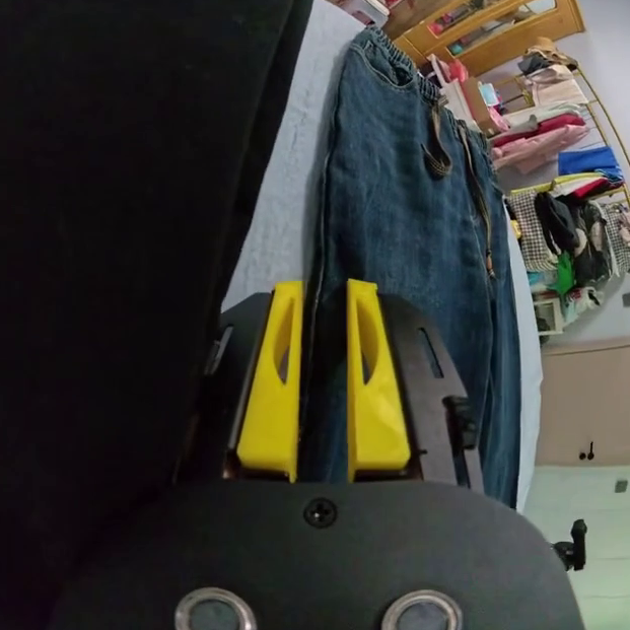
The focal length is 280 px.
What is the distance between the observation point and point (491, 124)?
193.6 cm

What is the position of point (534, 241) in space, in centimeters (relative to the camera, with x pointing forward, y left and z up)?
(158.8, -152.6, 47.9)

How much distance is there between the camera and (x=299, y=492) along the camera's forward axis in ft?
0.173

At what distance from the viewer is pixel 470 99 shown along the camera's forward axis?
6.689ft

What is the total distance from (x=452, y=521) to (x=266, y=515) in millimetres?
38

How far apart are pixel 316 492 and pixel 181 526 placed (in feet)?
0.095

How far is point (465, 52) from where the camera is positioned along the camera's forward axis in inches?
87.25

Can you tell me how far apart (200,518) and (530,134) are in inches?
122.51

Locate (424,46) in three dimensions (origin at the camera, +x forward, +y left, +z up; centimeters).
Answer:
(228.3, -131.4, 317.5)

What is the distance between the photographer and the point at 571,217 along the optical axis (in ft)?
4.733

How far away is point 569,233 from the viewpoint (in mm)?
1400

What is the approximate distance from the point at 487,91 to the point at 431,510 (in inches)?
132.53

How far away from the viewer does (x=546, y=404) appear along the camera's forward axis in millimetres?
2370

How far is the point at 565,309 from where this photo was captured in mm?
1872

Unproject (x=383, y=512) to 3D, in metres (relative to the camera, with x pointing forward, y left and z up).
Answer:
(0.049, -0.014, -0.040)

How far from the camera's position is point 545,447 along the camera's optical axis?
2299 millimetres
